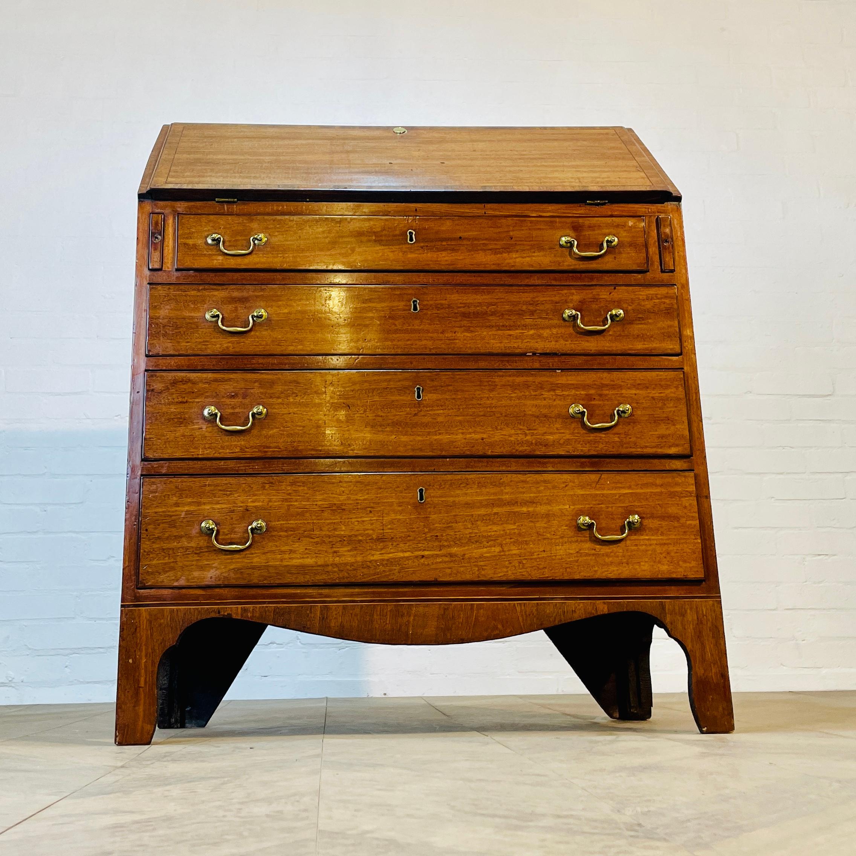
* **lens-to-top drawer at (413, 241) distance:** 2.19 m
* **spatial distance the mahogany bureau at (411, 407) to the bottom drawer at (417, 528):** 0.20 m
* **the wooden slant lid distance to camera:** 2.30 m
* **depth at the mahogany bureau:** 2.11 m
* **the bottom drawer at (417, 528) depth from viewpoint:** 2.06 m
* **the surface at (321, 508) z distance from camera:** 2.06 m
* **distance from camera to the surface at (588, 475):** 2.11 m
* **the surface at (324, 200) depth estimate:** 2.19 m
